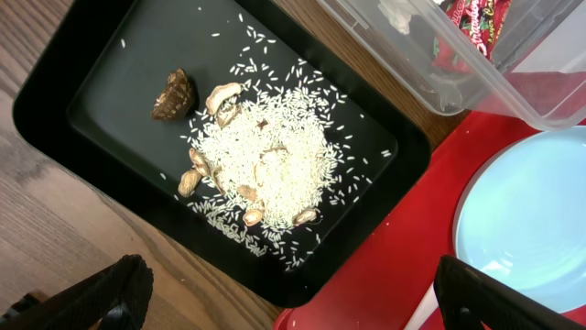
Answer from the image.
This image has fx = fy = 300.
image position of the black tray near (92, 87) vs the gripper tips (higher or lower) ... Higher.
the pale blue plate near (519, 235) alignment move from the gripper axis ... Right by 22.2 centimetres; down by 11.5 centimetres.
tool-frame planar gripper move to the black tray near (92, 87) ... Left by 16.6 centimetres; up by 2.3 centimetres.
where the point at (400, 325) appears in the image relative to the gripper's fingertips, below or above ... Below.
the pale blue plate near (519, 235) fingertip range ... 29.6 centimetres.
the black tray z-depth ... 24.5 centimetres.
